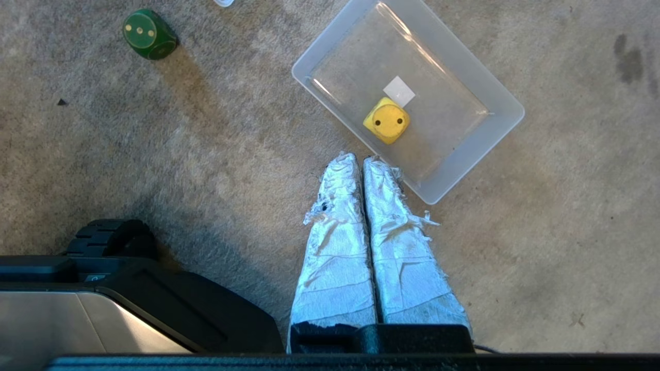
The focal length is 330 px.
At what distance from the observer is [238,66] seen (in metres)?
0.495

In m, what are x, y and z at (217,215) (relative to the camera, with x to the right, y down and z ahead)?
(-0.185, 0.046, 0.538)

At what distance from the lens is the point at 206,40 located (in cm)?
48.8

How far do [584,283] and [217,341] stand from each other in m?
0.590

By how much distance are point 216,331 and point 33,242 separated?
42.1 cm

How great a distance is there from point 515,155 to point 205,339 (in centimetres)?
49.9

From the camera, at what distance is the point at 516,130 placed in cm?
50.6

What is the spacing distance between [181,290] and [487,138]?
1.430ft

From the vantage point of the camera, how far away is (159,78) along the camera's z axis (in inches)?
19.65

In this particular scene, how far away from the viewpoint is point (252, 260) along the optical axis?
1.812 feet

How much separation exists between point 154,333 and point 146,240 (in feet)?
0.799

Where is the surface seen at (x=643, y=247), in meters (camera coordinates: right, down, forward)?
(0.520, 0.100, 0.545)

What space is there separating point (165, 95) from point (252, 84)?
0.136m

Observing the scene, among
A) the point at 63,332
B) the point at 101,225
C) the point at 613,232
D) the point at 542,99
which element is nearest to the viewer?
the point at 63,332

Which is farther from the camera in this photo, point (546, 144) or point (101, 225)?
point (546, 144)

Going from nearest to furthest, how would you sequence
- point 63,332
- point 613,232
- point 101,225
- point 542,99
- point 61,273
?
point 63,332 < point 61,273 < point 101,225 < point 542,99 < point 613,232

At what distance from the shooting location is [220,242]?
1.796 feet

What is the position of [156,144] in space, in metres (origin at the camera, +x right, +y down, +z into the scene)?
(-0.275, -0.067, 0.518)

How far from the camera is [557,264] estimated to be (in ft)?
1.805

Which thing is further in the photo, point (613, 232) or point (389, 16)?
point (613, 232)

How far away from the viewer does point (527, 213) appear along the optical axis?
0.532m

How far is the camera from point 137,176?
0.528m
